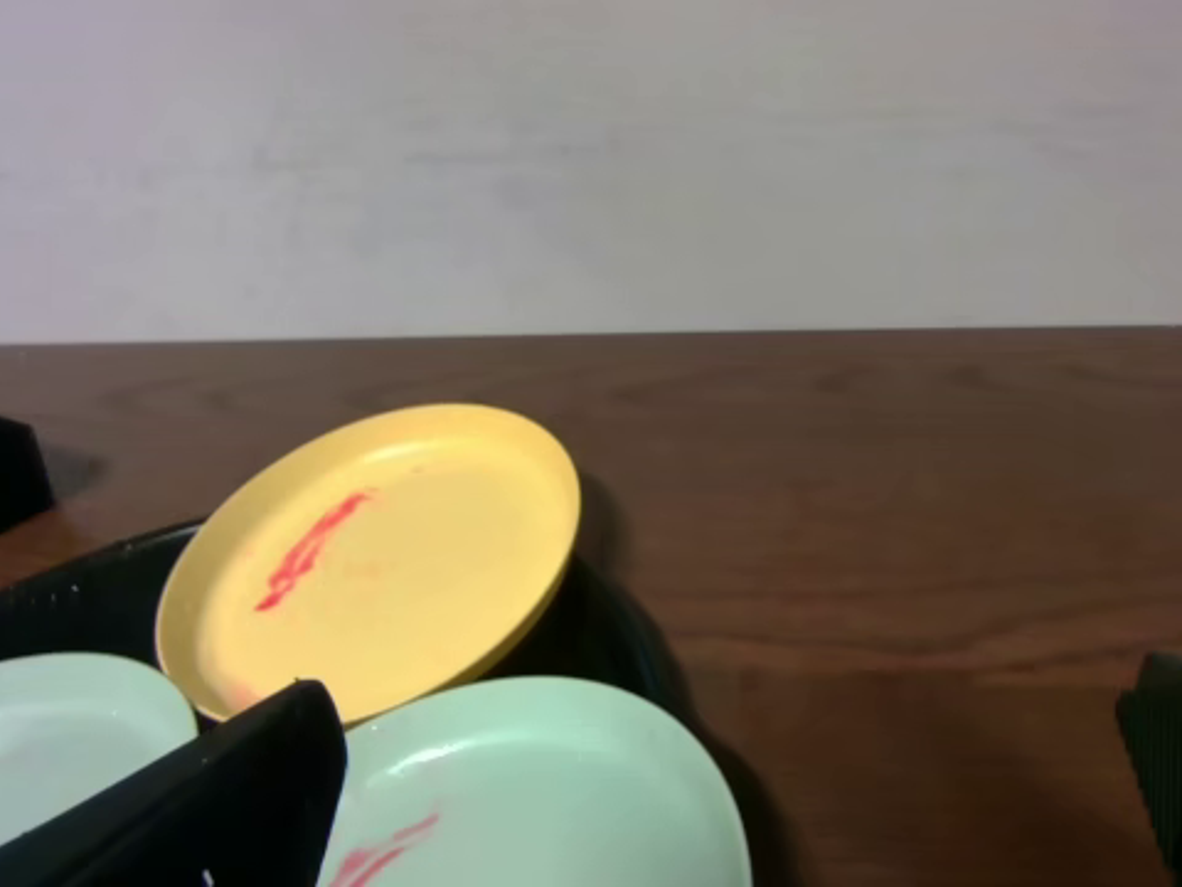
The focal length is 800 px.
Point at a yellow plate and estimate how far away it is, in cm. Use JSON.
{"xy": [365, 577], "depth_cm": 35.1}
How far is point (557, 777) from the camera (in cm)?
25.9
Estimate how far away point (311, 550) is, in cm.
36.6
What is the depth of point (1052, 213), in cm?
55.3
